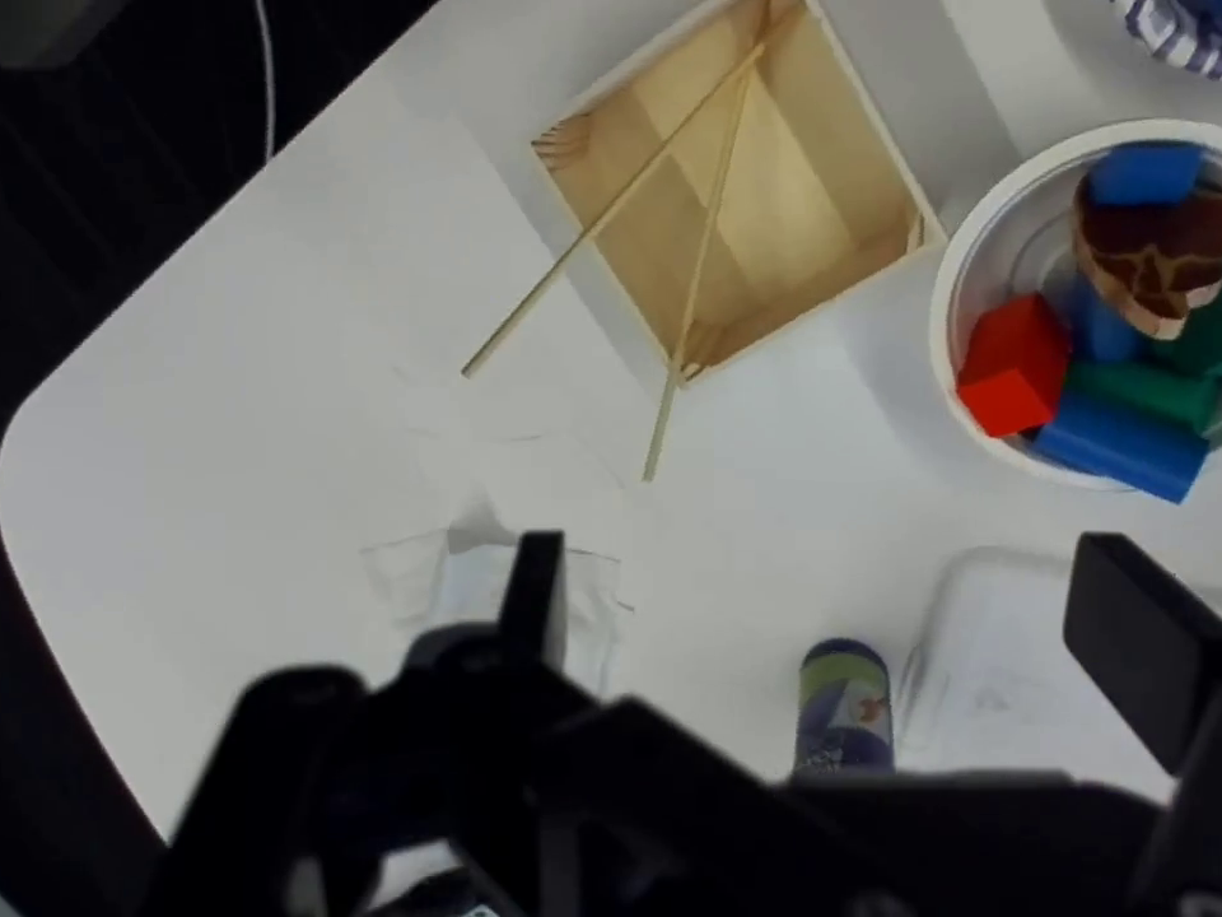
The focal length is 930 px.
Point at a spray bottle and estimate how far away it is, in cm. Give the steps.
Position in the image: (845, 713)
Edge pixels: (799, 706), (892, 705)
Size in pixels = √((892 - 799)² + (706 - 705)²) = 93 px
Real size ≈ 4.9 cm
Depth = focal length · real size / size in pixels = 930 · 4.9 / 93 = 49.0 cm
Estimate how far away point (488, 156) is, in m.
0.462
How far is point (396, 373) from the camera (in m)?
0.523
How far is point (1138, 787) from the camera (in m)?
0.534
